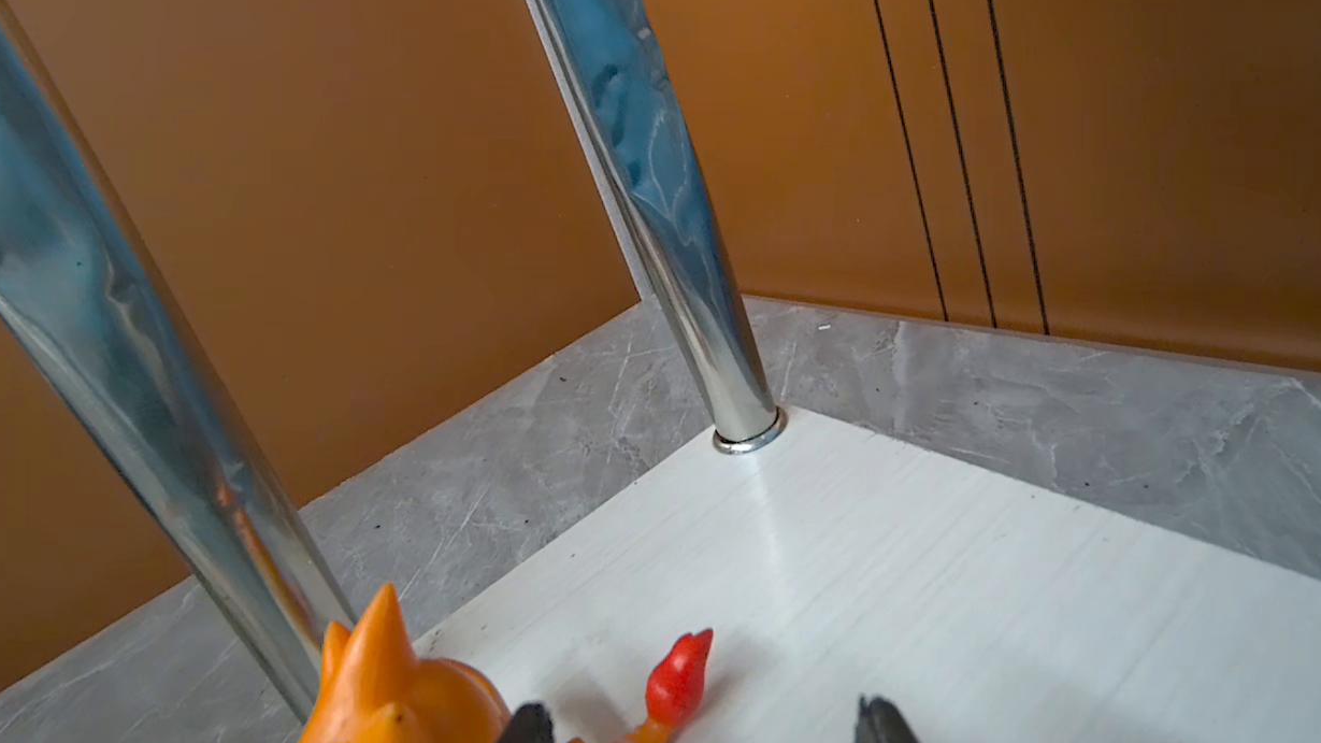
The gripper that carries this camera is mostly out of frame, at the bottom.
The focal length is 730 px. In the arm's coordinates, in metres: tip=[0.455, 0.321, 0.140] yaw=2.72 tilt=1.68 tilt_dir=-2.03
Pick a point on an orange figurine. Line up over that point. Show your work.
Orange figurine: at (402, 730)
Going straight down, the gripper lands: below the image
Offset right in the image ≈ -0.055 m
Offset up in the image ≈ 0.023 m
Image right, in the arm's axes = (cos(yaw), sin(yaw)) = (cos(2.72), sin(2.72)) = (-0.912, 0.409)
Image up, in the arm's axes = (-sin(yaw), cos(yaw)) = (-0.409, -0.912)
Move = offset right × image right + offset up × image up = -0.055 × (-0.912, 0.409) + 0.023 × (-0.409, -0.912) = (0.041, -0.043) m
New position = tip + move = (0.455, 0.321) + (0.041, -0.043) = (0.496, 0.278) m
Length of the move = √(0.041² + (-0.043)²) = 0.059 m
Lined up before moving (within 0.02 m)? 0.059 ≥ 0.02, so no
